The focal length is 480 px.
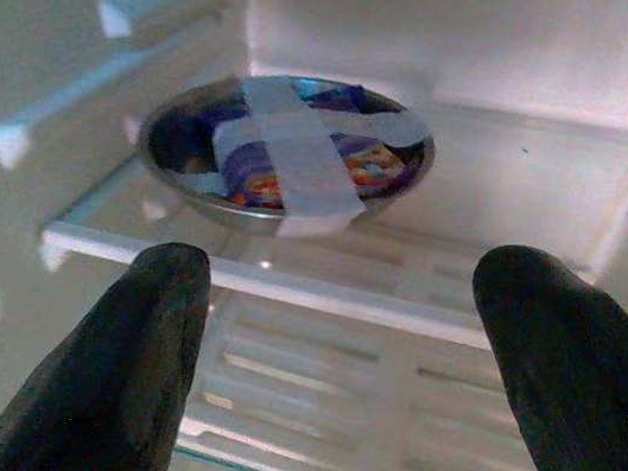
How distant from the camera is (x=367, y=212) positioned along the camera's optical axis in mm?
216

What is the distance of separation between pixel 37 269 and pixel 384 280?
10.62 inches

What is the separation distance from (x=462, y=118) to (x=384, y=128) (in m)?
0.145

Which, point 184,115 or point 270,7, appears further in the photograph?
point 270,7

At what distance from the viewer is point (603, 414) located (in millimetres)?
62

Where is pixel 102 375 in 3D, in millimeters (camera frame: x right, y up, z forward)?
(-27, -18, 61)

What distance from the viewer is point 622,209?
15.17 inches

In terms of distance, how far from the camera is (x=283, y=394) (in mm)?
332

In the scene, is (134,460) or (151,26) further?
(151,26)

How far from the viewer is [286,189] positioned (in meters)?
0.215

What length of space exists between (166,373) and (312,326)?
308 mm

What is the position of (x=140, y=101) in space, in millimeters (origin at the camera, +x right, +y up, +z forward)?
(-99, 77, 274)

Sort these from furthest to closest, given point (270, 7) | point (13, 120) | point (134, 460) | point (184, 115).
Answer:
1. point (270, 7)
2. point (184, 115)
3. point (13, 120)
4. point (134, 460)

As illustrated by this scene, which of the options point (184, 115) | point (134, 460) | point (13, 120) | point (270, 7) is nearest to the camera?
point (134, 460)

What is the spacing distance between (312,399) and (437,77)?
257mm

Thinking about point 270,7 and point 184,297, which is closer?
point 184,297

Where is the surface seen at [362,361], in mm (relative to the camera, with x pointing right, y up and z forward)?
(36, -93, 355)

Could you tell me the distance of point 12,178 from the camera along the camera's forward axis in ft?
0.647

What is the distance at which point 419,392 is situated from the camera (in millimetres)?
337

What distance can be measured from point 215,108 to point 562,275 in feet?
0.754

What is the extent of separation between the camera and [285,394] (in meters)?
0.332

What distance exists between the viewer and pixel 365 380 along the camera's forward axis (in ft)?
1.127

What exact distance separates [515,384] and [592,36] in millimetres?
328
